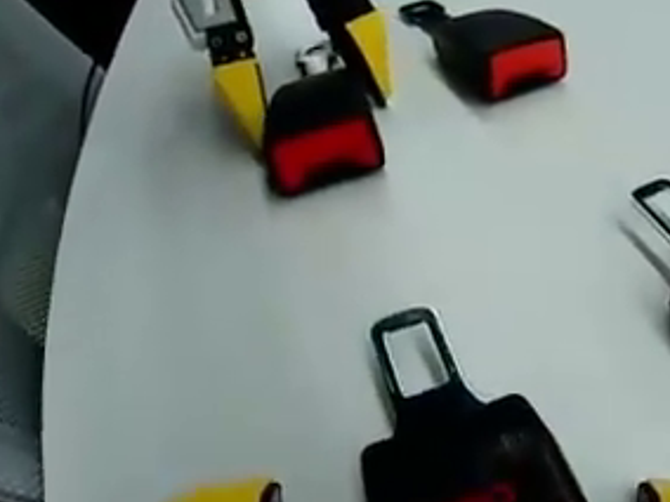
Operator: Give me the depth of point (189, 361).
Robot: 17.6 centimeters.
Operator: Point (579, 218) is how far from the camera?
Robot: 17.1 centimeters.
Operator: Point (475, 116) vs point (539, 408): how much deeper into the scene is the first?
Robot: 10.4 centimeters.
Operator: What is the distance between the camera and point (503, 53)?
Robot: 21.7 centimeters.
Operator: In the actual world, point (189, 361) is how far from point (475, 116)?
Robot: 17.1 centimeters.
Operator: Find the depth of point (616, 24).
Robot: 27.4 centimeters.
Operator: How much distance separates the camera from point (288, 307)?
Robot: 18.1 centimeters.
